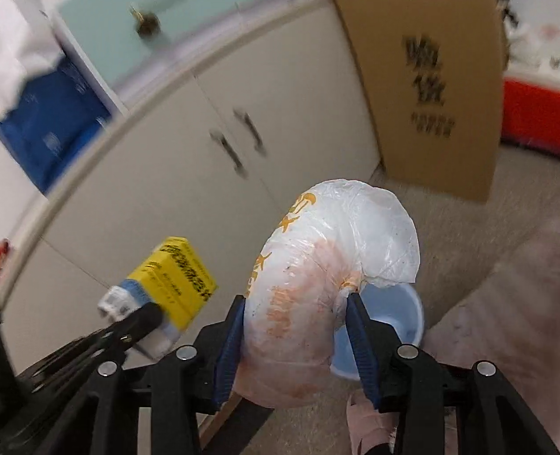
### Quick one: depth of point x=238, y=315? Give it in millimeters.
about 104 millimeters

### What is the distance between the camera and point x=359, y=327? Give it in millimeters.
about 92 millimeters

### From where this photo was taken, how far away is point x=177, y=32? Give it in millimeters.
about 452 millimeters

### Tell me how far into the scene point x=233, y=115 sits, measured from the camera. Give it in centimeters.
about 51.9 centimeters

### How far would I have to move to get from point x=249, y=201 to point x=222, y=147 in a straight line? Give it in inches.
about 5.7 inches

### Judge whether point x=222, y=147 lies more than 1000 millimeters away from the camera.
no

